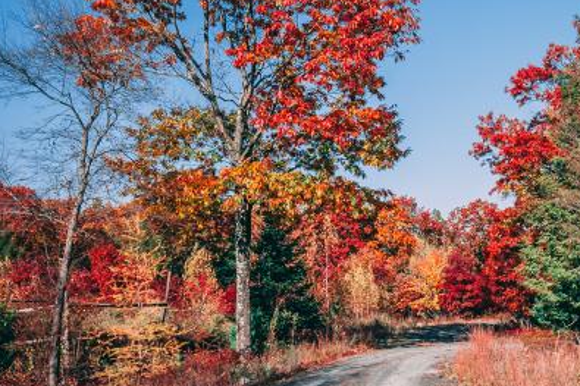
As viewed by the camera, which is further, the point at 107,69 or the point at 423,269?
the point at 423,269

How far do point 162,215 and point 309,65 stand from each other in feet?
19.4

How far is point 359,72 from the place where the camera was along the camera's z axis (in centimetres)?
1450

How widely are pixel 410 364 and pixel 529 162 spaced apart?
14378mm

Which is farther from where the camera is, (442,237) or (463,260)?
(442,237)

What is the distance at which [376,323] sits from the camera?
3049 cm

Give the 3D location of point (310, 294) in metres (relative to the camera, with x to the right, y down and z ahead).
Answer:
(1.35, 5.31, 26.48)

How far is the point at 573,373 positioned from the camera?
27.8 ft

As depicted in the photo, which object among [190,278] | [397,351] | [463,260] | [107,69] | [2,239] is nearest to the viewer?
[107,69]

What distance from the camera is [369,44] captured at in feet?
46.3

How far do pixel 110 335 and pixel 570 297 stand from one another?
1623cm

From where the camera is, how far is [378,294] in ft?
108

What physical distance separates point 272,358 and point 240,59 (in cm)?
870

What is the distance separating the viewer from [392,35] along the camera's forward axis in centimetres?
1467

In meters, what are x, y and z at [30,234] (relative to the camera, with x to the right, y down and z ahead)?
(-6.19, 1.14, 14.81)

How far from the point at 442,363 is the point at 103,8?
550 inches

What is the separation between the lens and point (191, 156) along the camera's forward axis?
15.5 metres

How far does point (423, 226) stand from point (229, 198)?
128ft

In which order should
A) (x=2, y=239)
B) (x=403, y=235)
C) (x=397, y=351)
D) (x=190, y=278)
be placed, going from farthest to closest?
(x=2, y=239) → (x=190, y=278) → (x=397, y=351) → (x=403, y=235)

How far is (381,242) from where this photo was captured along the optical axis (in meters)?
16.3

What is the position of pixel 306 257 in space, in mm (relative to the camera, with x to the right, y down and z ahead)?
(1196, 3584, 27943)

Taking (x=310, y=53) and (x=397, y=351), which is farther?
(x=397, y=351)

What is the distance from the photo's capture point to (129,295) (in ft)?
48.3
